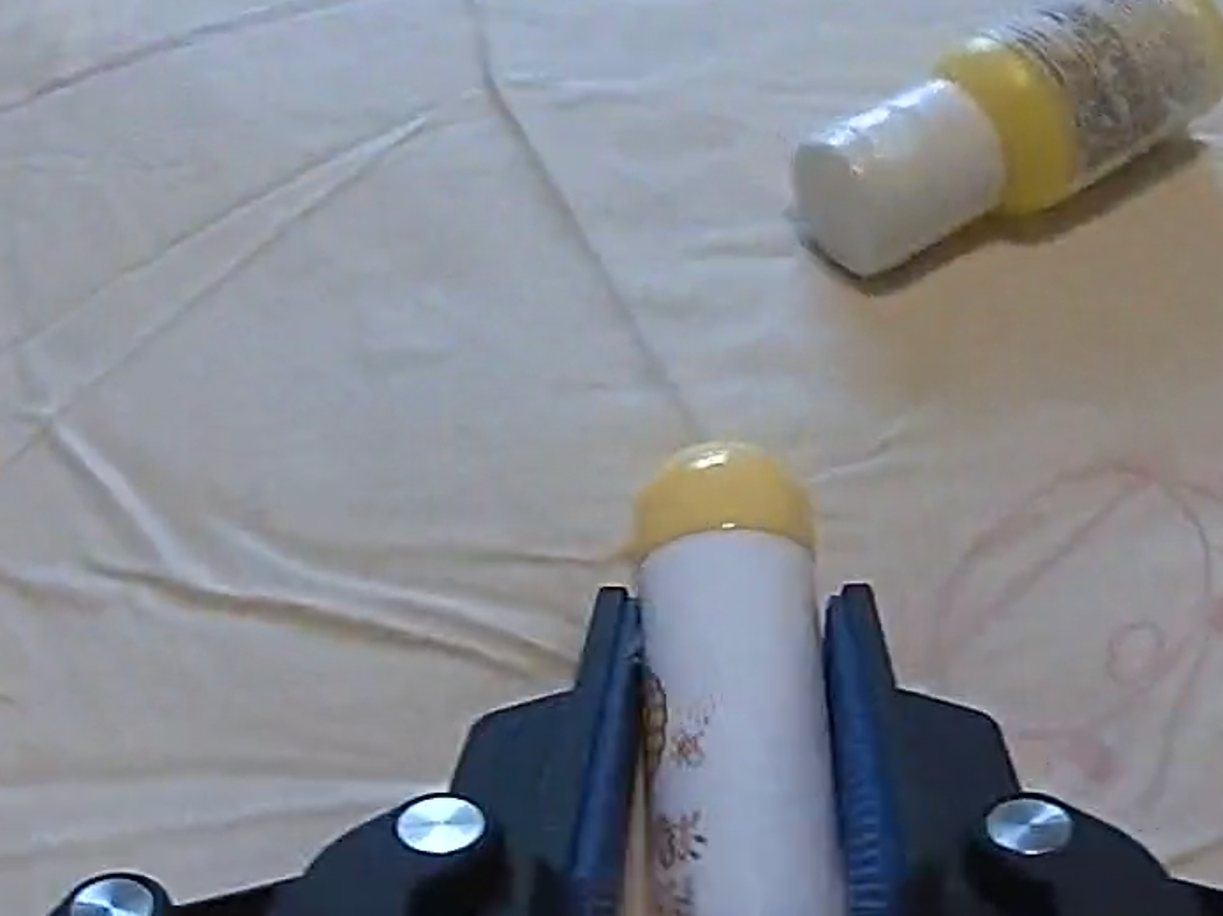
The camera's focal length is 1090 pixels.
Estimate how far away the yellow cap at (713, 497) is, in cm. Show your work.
Actual size: about 1.9 cm
Edges: (637, 502), (806, 493)
Size in pixels = sqrt((806 - 637)^2 + (502 - 493)^2) = 169 px
Depth = focal length * actual size / size in pixels = 1090 * 1.9 / 169 = 12.3 cm
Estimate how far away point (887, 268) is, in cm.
16.1
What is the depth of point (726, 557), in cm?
11.5
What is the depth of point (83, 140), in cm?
18.0
